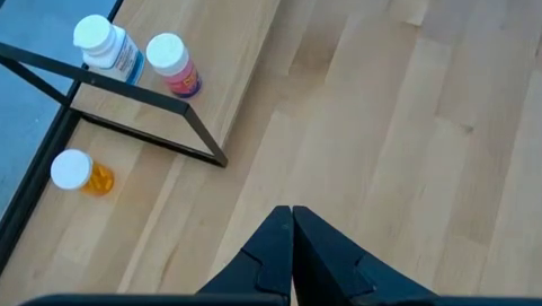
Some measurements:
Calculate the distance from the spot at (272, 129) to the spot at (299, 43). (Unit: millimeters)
126 millimeters.

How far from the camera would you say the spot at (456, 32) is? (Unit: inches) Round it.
19 inches.

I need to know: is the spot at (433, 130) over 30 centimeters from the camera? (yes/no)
Yes.

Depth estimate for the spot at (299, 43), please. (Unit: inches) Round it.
19 inches.

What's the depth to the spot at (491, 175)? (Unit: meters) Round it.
0.43 meters.

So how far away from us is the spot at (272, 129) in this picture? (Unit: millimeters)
461 millimeters.

